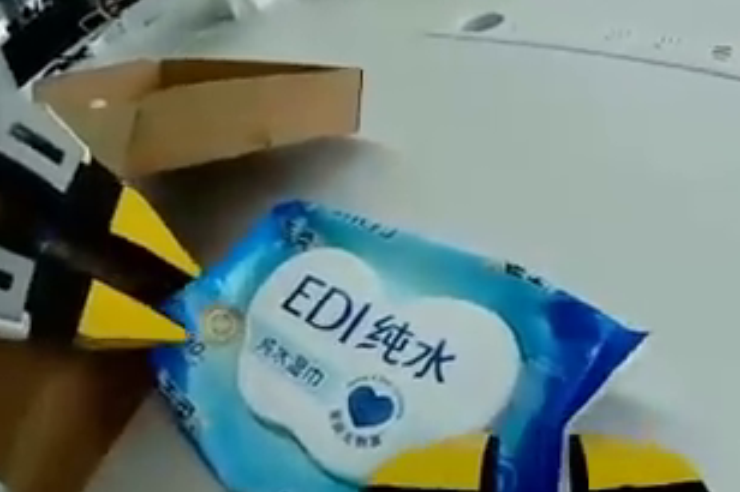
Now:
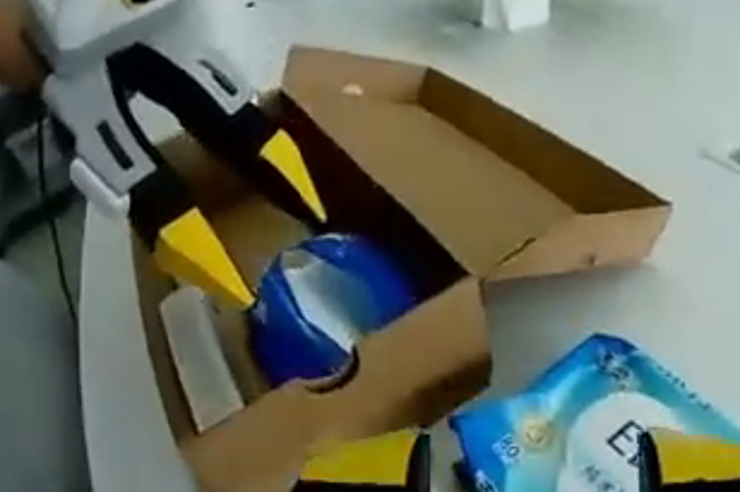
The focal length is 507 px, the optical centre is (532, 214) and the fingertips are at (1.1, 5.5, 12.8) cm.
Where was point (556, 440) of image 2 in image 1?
[240, 325]
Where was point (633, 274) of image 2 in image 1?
[351, 155]
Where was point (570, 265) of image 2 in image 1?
[239, 148]
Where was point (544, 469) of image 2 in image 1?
[229, 358]
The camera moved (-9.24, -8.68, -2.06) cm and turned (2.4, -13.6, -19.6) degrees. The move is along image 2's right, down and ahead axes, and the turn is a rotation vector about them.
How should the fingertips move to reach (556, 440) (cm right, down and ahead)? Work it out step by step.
Same point in image 1: (240, 325)
Lens distortion: too large to triangulate
Estimated depth ≈ 21.3 cm
Right of the camera ≈ 1.1 cm
Down from the camera ≈ 10.2 cm
Offset = (right, down, depth) - fingertips = (1.1, 10.2, 21.3) - (1.1, 5.5, 12.8) = (0.0, 4.7, 8.5) cm
Between the fingers? no
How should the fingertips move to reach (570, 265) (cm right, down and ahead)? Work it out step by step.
Same point in image 1: (239, 148)
Lens distortion: too large to triangulate
Estimated depth ≈ 26.6 cm
Right of the camera = (x - centre x) × depth / focal length = (570 - 532) × 26.6 / 507 = 2.0 cm
Down from the camera = (y - centre y) × depth / focal length = (265 - 214) × 26.6 / 507 = 2.7 cm
Offset = (right, down, depth) - fingertips = (2.0, 2.7, 26.6) - (1.1, 5.5, 12.8) = (0.9, -2.8, 13.8) cm
Between the fingers? no
